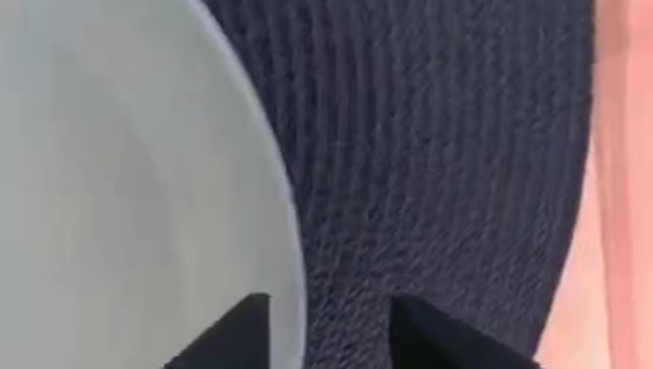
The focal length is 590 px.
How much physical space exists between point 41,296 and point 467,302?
0.116 meters

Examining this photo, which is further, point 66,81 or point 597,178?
point 597,178

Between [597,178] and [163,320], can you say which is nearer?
[163,320]

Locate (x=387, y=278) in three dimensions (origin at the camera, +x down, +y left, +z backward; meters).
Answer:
(0.026, -0.017, -0.164)

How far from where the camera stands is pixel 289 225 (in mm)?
144

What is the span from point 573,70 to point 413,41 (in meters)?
0.051

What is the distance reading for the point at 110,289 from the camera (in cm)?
13.9

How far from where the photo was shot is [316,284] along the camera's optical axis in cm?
15.7

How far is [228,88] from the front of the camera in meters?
0.137

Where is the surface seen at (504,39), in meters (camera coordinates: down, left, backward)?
(-0.039, -0.048, -0.166)

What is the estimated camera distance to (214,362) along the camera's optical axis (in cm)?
7.3

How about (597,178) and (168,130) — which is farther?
(597,178)

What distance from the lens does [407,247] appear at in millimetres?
165

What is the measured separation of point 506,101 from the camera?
0.168m

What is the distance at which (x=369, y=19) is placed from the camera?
0.152m

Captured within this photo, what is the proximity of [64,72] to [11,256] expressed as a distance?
0.045 m

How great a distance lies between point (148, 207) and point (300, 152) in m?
0.040

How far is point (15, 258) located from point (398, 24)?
0.110 m

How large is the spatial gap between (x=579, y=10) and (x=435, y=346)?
12.7 centimetres

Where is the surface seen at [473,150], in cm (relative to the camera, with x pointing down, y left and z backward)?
(-0.9, -4.0, -16.7)

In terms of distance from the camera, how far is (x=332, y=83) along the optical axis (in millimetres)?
153
